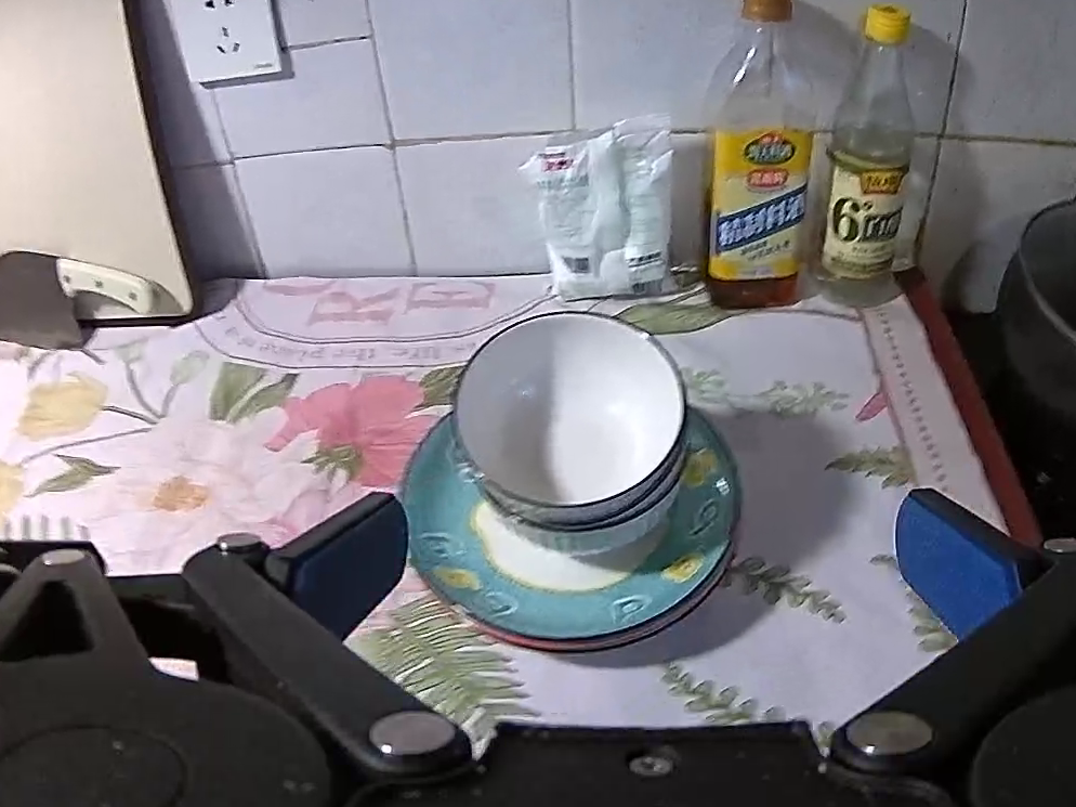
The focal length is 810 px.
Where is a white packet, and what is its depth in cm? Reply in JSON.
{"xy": [605, 207], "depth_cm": 61.8}
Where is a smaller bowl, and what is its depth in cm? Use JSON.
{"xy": [568, 407], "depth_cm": 44.9}
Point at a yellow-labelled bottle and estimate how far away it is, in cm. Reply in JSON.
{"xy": [761, 104], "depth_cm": 55.9}
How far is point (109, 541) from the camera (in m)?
0.460
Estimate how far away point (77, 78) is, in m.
0.518
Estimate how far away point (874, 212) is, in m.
0.599
